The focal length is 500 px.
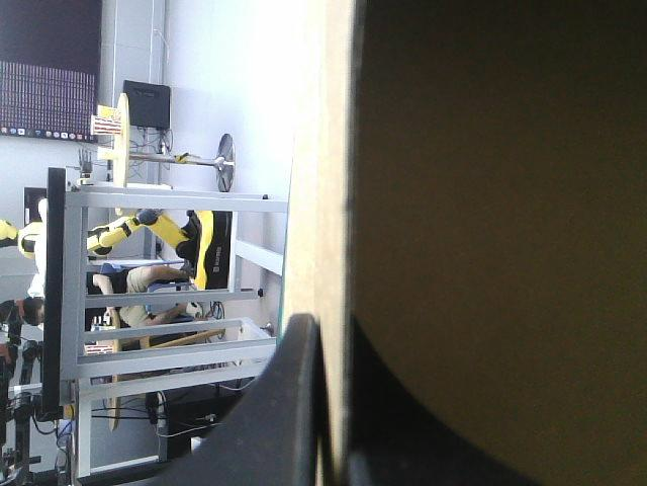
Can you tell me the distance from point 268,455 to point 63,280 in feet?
7.70

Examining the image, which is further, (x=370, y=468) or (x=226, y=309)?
(x=226, y=309)

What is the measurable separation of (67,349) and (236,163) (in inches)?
63.85

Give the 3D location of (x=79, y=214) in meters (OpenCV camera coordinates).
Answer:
(-1.016, -0.017, 2.131)

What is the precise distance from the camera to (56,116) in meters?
4.46

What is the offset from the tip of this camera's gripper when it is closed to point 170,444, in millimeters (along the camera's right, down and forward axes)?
(-823, 1216, 2655)

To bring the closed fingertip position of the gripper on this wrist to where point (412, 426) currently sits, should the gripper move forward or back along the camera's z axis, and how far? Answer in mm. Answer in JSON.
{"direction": "back", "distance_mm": 49}

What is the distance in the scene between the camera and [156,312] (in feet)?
11.70

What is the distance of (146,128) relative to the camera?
4738 mm

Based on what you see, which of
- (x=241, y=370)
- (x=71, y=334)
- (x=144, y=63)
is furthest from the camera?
(x=144, y=63)

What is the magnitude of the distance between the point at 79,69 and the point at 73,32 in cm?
30.6

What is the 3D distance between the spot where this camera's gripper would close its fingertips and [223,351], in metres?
2.67

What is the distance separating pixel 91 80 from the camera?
4.54 metres

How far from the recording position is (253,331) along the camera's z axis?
3.14 meters

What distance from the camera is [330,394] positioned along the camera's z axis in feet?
0.29

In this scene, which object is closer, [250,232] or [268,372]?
[268,372]

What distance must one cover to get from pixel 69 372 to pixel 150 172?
8.891 feet

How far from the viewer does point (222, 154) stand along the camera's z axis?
3568 millimetres

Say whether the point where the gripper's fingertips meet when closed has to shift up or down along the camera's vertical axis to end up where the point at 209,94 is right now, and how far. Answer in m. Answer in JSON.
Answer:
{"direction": "up", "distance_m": 0.982}

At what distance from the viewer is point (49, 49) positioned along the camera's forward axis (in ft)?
14.32

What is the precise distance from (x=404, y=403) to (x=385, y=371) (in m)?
0.01

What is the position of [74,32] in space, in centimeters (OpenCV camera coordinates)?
(-214.8, -162.3, 442.5)

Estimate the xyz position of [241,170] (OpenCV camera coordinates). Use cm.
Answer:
(-52.3, -31.7, 332.5)

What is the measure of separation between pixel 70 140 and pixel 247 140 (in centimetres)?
220.4

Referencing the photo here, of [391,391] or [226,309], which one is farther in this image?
[226,309]

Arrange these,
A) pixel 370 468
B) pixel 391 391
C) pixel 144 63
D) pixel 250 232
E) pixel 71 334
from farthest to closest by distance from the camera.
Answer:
pixel 144 63
pixel 250 232
pixel 71 334
pixel 391 391
pixel 370 468

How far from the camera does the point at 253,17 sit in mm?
3153
